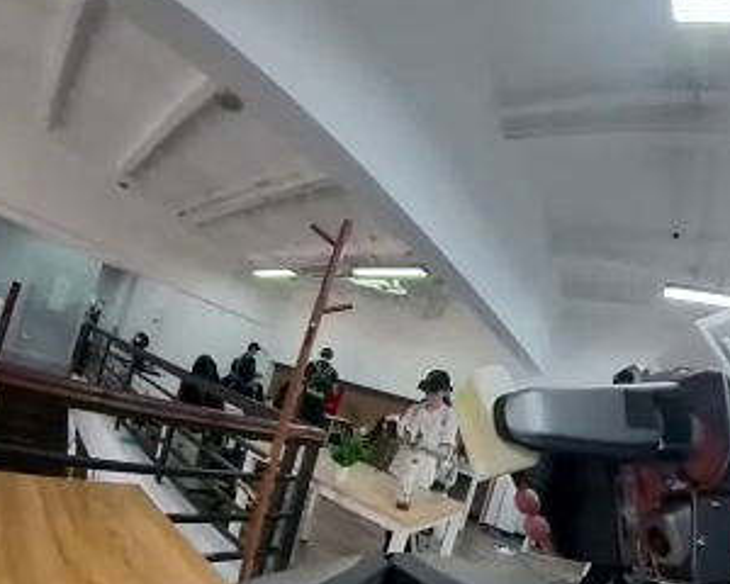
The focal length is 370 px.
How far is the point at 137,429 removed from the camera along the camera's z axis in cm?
285.5

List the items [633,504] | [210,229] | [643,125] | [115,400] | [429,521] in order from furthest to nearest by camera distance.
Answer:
[210,229] → [643,125] → [429,521] → [115,400] → [633,504]

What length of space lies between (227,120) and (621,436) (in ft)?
14.00

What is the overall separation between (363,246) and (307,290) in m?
1.69

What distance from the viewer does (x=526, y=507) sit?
19.6 cm

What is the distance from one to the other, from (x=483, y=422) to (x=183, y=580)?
2.124ft

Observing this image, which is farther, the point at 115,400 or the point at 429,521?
the point at 429,521

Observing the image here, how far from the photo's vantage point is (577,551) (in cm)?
17.1

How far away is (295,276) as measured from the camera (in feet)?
19.31

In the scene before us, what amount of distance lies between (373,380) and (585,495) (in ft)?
16.75

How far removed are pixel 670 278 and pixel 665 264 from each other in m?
0.25

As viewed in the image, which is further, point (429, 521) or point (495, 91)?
point (495, 91)

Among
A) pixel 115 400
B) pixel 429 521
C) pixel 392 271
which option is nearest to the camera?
pixel 115 400

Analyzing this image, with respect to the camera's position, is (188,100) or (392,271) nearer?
(188,100)

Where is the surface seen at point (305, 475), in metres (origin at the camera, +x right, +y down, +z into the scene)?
(-0.249, 0.724, 1.338)

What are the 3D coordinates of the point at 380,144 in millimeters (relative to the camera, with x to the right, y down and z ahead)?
(64, -654, 1633)

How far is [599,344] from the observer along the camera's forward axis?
142.20 inches

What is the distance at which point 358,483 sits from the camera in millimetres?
1569

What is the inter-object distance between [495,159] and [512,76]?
1.857 ft

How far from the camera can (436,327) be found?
500.0cm

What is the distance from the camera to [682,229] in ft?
8.57

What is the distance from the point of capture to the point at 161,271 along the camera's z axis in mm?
5374

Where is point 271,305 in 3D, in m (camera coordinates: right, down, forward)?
(-1.562, 0.197, 6.130)
